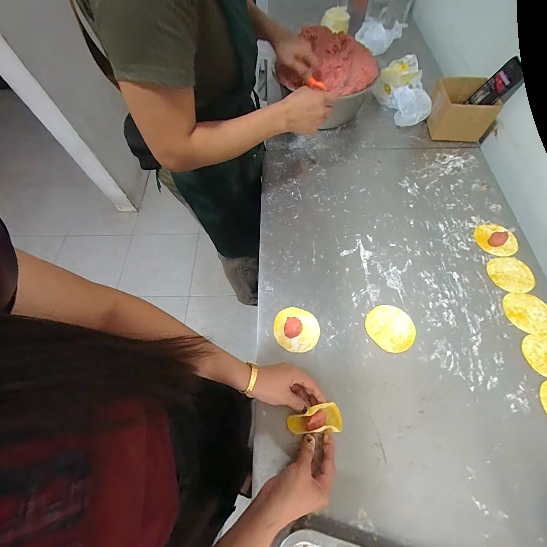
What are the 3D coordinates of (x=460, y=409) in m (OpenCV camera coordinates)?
(0.315, 0.228, 0.436)

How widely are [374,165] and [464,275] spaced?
34.6 cm

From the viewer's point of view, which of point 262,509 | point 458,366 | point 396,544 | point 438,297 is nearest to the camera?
point 262,509

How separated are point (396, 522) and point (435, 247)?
1.621ft

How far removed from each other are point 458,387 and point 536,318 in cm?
22.1

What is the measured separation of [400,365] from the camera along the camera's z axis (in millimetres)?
468

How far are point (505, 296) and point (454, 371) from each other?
202 mm

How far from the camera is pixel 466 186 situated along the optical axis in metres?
0.633

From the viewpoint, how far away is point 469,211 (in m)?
0.605

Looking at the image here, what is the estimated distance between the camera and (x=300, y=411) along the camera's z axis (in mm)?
425

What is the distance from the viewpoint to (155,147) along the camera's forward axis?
45.3 cm

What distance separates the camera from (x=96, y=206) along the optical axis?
1555mm

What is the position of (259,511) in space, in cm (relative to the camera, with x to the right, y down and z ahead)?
(-1.6, 28.1, 32.0)

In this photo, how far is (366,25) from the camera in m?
0.816

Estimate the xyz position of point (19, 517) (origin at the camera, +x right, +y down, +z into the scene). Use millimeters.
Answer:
(-121, 117, 135)

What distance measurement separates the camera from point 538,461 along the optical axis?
1.317 ft

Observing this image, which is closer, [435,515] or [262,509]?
[262,509]

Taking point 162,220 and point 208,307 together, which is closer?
point 208,307

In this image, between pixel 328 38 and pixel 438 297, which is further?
pixel 328 38

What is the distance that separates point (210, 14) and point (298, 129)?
0.232m

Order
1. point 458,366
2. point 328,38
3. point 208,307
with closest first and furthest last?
point 458,366 → point 328,38 → point 208,307

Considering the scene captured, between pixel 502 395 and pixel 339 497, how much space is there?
0.323 metres

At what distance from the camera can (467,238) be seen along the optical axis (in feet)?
1.885
